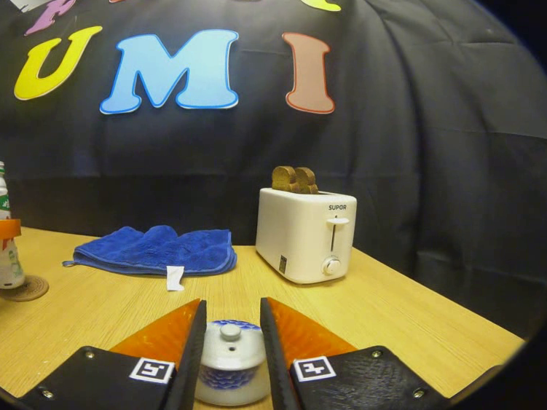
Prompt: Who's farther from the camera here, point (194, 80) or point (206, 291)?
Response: Point (194, 80).

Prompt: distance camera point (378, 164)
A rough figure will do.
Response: 25 inches.

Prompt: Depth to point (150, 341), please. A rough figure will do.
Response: 3 inches.

